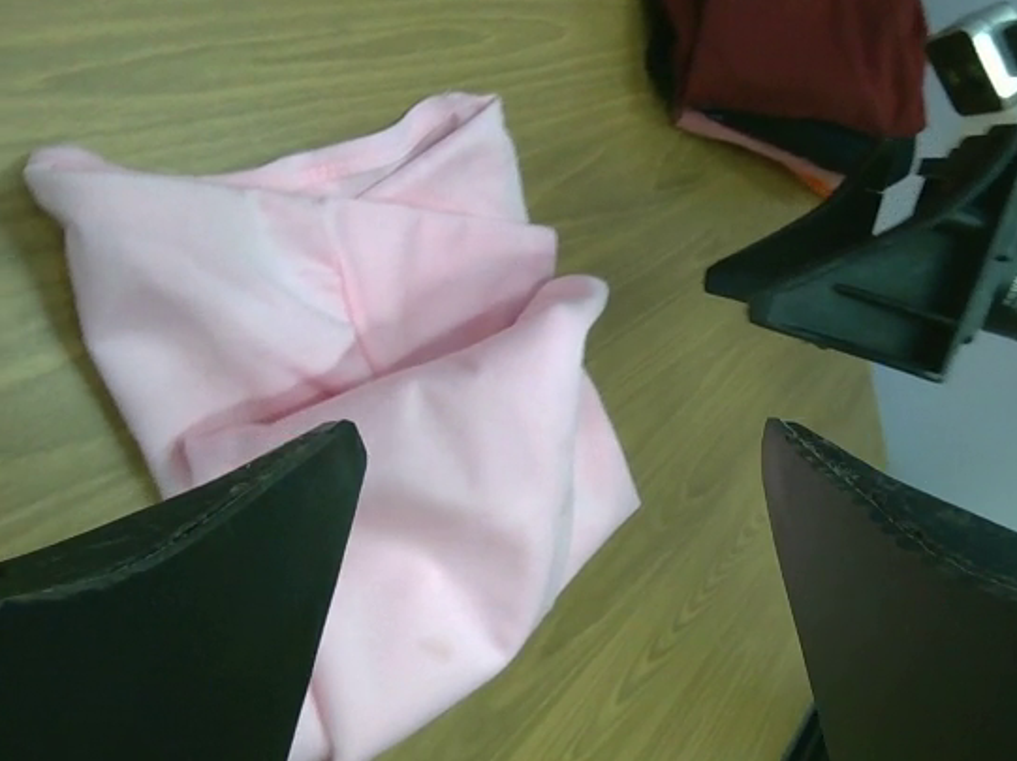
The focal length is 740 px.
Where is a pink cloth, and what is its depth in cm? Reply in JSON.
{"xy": [369, 282], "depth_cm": 30.5}
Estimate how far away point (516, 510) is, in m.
0.293
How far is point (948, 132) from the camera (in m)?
0.666
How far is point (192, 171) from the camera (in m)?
0.267
